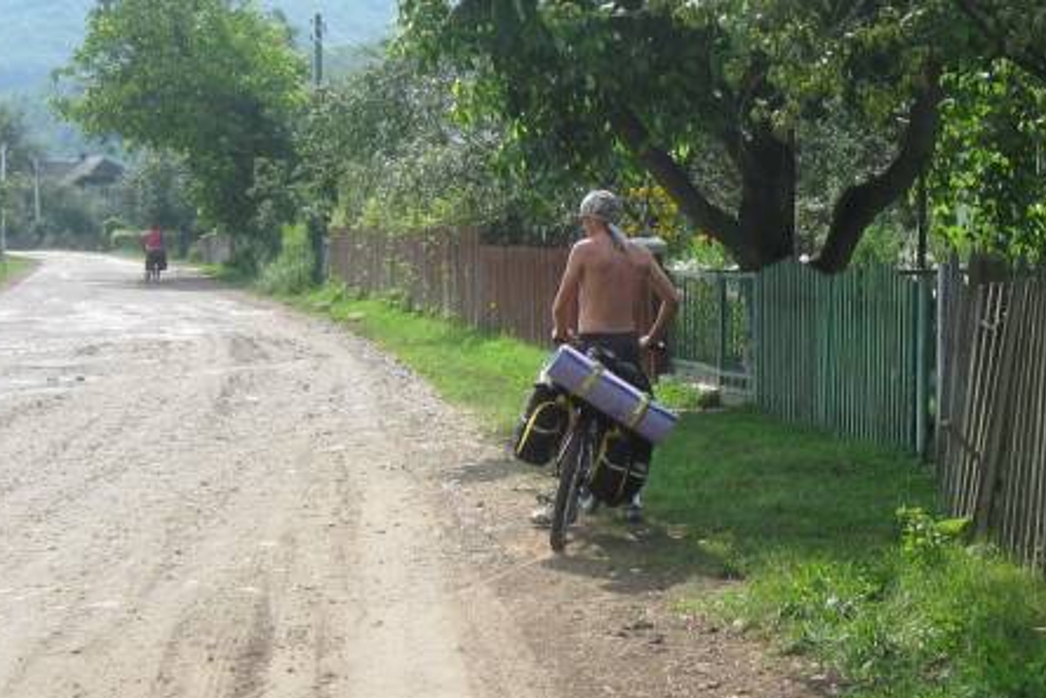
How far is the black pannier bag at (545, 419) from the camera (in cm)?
1075.0
